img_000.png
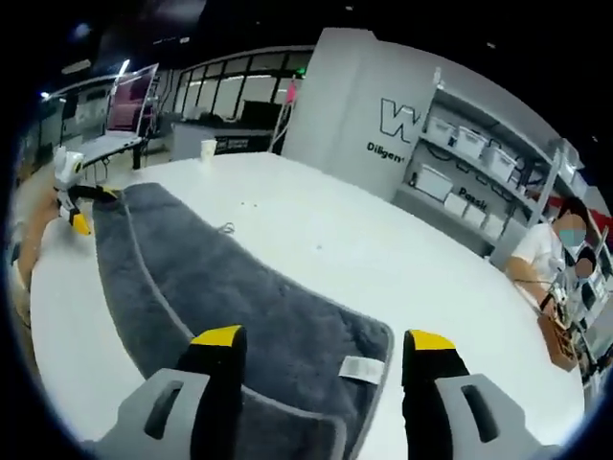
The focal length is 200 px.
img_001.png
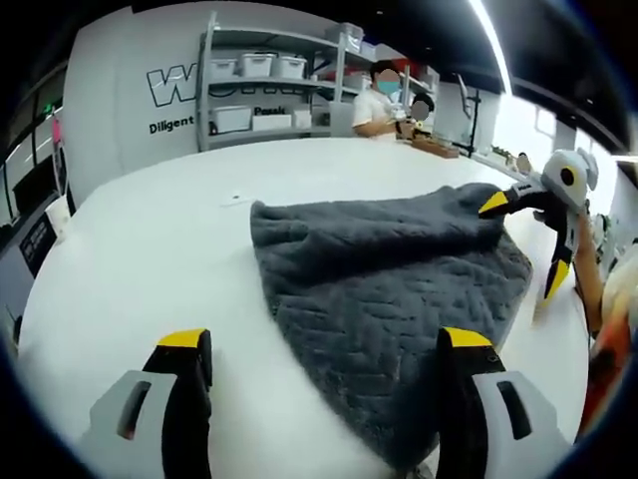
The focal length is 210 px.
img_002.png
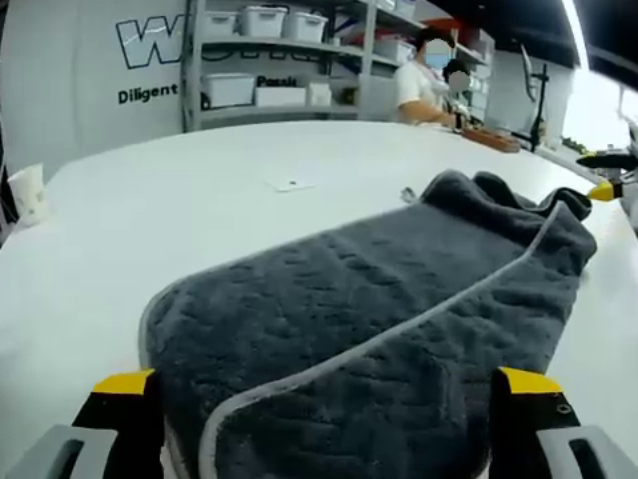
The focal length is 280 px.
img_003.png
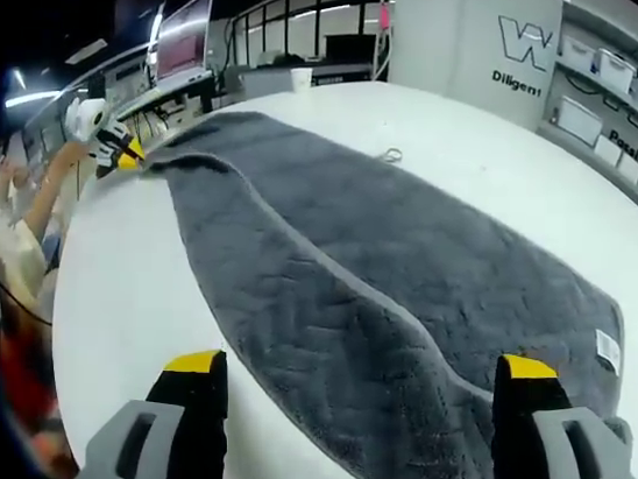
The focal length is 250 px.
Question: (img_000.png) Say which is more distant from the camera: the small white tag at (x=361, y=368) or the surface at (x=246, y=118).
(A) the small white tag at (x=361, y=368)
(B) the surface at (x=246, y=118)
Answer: B

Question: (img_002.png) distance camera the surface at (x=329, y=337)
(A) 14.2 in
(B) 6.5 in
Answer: B

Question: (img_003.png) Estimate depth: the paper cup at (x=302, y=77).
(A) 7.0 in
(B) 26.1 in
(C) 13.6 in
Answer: B

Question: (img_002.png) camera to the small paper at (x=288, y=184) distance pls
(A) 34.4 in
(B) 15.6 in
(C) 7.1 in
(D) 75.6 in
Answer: B

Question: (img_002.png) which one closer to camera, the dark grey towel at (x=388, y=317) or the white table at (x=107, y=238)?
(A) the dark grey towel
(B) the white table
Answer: A

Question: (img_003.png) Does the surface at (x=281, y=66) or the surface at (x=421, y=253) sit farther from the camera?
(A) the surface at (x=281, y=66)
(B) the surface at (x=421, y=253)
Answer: A

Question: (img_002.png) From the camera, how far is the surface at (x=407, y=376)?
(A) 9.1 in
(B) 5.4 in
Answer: B

